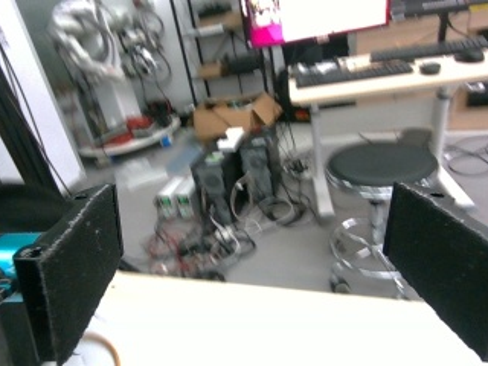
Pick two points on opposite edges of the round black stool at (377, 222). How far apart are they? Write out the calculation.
Real size ≈ 47.5 cm
Edge pixels: (375, 278), (382, 143)
Apparent size = √((382 − 375)² + (278 − 143)²) = 135 px
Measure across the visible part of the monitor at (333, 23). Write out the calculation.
Real size ≈ 61.8 cm
Edge pixels: (244, 23), (386, 23)
Apparent size = 386 − 244 = 142 px
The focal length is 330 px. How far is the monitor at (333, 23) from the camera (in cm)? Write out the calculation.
Distance = focal length × real size / apparent size = 330 × 61.8 / 142 = 143.6 cm
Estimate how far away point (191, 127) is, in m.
3.365
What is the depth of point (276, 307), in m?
0.436
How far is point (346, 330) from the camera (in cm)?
38.7
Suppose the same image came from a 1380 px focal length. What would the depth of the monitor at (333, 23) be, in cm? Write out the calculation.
Distance = focal length × real size / apparent size = 1380 × 61.8 / 142 = 600.6 cm
